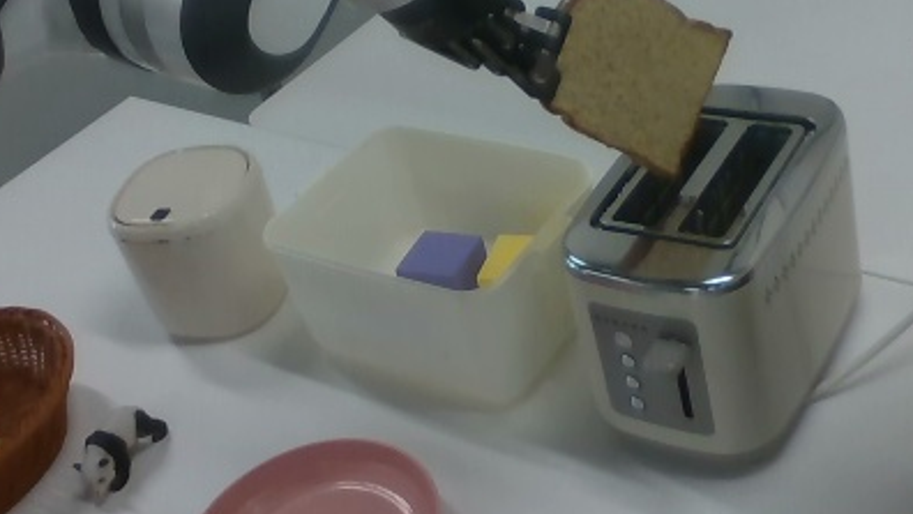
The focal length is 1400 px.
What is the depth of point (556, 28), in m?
0.847
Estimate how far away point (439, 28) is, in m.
0.821
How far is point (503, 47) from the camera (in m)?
0.876
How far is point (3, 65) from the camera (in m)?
0.713
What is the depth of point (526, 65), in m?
0.903
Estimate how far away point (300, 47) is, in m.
0.699
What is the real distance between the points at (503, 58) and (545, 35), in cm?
4.2
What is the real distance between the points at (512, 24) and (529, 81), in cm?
8.6
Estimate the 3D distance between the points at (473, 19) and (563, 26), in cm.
5.9
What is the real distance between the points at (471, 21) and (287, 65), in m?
0.158
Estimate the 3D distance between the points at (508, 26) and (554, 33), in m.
0.028
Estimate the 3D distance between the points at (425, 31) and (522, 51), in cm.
10.5
